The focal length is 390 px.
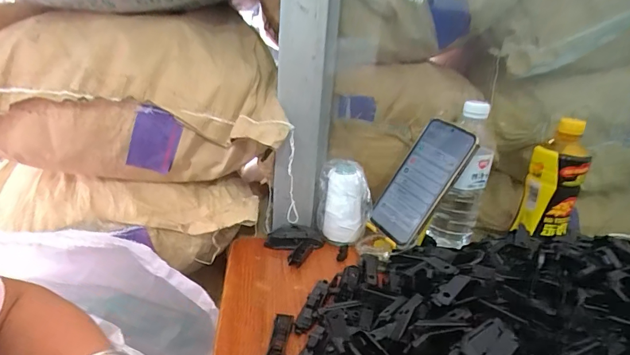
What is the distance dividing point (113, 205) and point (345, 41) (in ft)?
1.34

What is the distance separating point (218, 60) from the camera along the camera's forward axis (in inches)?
20.20

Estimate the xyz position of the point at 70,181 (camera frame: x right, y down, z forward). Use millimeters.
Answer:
(-359, 5, 567)

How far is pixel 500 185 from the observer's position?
719 mm

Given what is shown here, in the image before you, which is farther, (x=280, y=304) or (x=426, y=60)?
(x=426, y=60)

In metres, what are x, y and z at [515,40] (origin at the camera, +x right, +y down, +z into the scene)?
(0.317, -0.216, 0.612)

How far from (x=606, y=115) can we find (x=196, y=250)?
687 millimetres

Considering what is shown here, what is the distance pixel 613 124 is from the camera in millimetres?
638

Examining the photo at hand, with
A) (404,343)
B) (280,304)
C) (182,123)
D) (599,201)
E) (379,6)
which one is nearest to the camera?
(404,343)

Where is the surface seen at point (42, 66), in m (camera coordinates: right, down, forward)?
(-0.320, -0.130, 0.453)

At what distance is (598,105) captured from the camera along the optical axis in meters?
0.63

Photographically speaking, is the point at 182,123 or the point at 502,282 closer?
the point at 502,282

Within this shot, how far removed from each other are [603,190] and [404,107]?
17.14 inches

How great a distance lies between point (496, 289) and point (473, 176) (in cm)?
23.9

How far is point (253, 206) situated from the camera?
1.787 feet

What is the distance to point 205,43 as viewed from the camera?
513mm

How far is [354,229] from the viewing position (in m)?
0.54

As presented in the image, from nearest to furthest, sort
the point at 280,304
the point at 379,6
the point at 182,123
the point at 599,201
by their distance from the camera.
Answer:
the point at 280,304 → the point at 182,123 → the point at 379,6 → the point at 599,201

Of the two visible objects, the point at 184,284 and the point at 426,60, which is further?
the point at 426,60

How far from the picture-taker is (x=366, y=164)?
0.62 metres

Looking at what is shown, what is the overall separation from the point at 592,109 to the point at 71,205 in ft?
2.66

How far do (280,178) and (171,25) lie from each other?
0.25 meters

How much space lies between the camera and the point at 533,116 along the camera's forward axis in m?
0.64
